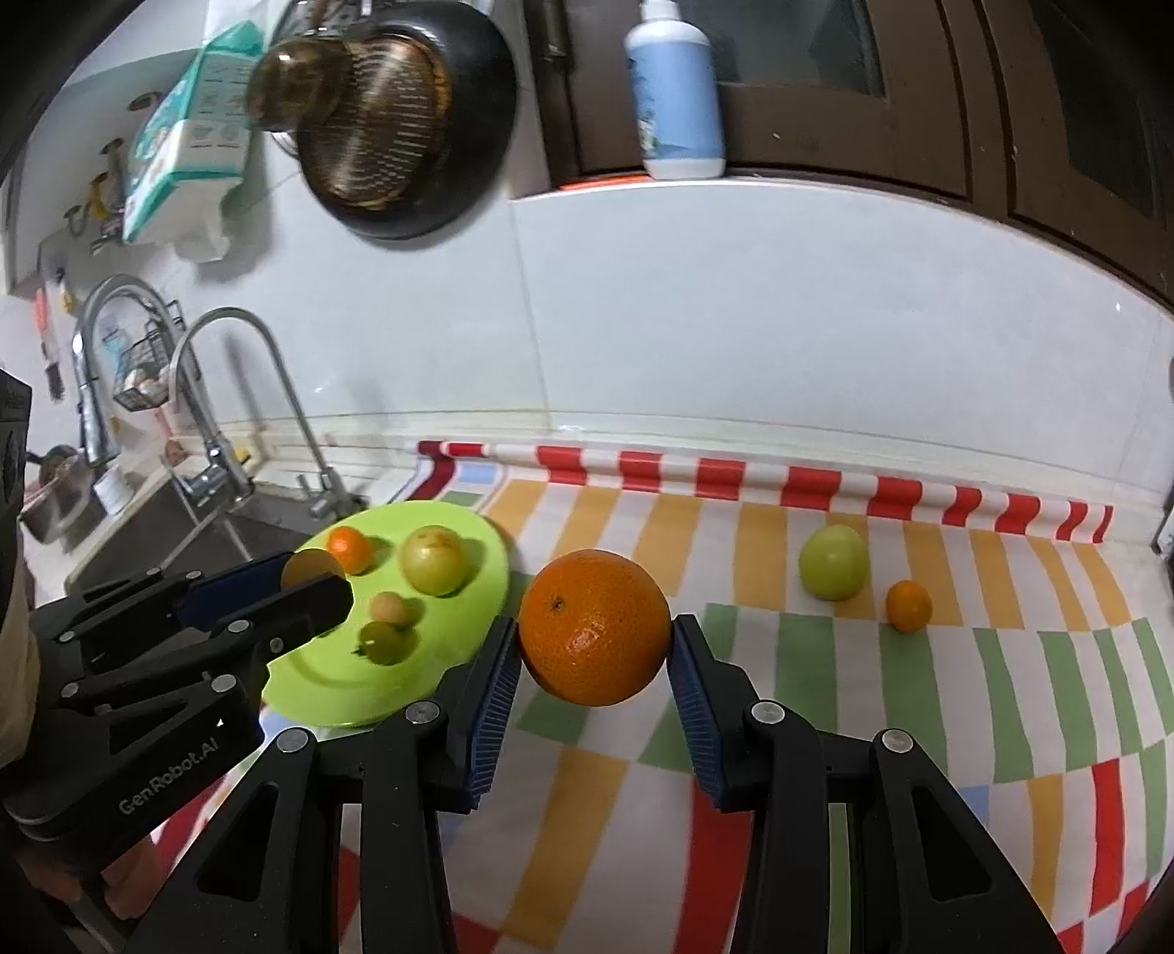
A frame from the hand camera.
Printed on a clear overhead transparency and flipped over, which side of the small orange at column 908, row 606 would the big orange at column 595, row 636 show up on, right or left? right
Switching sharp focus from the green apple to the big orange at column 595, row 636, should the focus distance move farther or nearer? nearer
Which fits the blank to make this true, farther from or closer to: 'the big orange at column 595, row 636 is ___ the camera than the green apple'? closer to
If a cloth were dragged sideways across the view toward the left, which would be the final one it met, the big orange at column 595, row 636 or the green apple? the big orange
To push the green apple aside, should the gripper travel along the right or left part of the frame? right
